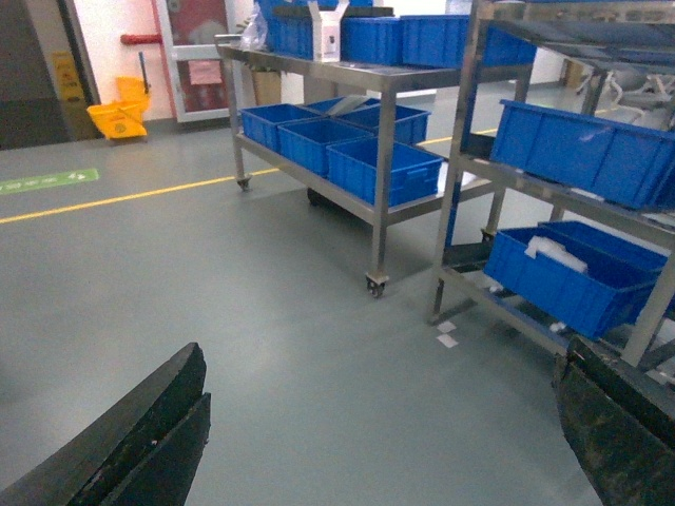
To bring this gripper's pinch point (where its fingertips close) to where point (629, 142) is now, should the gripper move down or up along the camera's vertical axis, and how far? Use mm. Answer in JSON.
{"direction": "up", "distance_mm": 295}

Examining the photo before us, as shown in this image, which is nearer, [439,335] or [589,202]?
[589,202]

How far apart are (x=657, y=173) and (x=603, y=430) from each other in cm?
109.6

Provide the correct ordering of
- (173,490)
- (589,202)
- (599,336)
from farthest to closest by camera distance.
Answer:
(599,336) > (589,202) > (173,490)

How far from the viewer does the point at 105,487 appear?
0.068 metres

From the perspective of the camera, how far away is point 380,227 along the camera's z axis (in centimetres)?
165.0

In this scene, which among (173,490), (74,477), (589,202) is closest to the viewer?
(74,477)

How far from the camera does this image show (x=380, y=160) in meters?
1.528

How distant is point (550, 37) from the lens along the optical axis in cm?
118.8

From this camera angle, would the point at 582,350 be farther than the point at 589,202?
No

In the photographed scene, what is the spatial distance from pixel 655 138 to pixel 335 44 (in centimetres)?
136.5

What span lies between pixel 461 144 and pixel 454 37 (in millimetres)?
499

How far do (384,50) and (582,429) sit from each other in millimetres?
1889

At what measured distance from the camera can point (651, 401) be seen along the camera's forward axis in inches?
3.07

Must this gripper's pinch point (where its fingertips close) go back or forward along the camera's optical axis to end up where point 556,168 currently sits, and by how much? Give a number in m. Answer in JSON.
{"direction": "forward", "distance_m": 1.027}

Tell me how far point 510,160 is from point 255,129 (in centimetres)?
164.0

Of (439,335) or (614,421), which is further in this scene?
(439,335)

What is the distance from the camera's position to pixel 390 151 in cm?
150.7

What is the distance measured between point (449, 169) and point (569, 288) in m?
0.509

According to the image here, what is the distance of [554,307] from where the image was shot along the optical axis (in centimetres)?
130.3

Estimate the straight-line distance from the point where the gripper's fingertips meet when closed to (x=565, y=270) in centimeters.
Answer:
132.2

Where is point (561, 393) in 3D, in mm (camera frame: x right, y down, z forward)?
(50, 31, 99)

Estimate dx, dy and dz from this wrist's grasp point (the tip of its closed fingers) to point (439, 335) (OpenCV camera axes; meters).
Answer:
(0.340, 0.261, 1.517)

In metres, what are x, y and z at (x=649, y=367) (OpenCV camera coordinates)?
(0.855, 0.303, 1.200)

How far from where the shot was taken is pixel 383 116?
4.765ft

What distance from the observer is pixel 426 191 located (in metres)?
1.755

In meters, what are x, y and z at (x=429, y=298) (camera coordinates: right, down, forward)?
(0.314, 0.144, 1.627)
